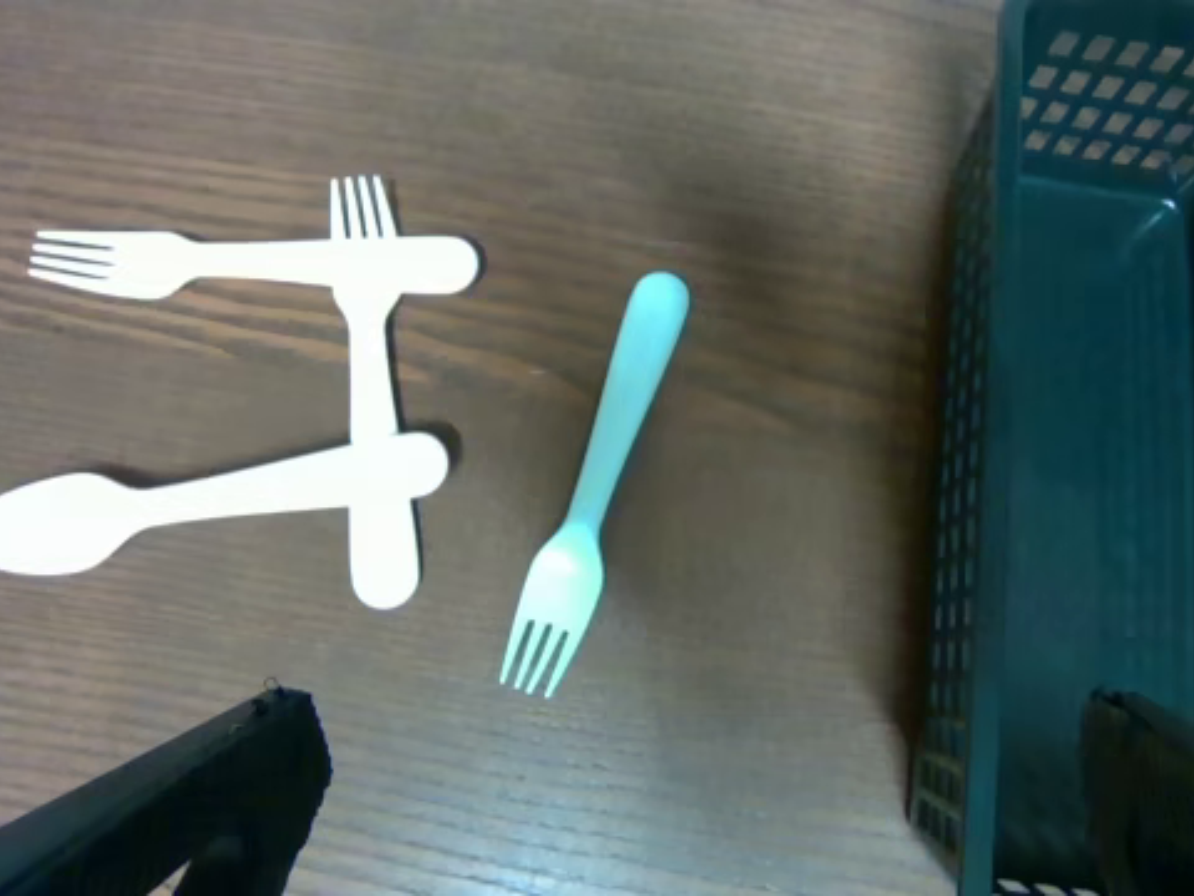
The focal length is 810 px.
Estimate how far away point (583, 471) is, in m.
0.293
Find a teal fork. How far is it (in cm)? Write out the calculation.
Location: (563, 588)
Endpoints: (527, 692), (667, 274)
Span in pixels = sqrt((667 - 527)^2 + (692 - 274)^2) = 441 px
True span ≈ 16.1 cm
Depth = focal length * true span / span in pixels = 810 * 16.1 / 441 = 29.6 cm
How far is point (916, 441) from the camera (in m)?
0.306
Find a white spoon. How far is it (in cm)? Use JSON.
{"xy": [58, 523], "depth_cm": 27.0}
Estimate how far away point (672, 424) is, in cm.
30.2
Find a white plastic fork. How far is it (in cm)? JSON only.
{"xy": [384, 546], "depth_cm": 27.8}
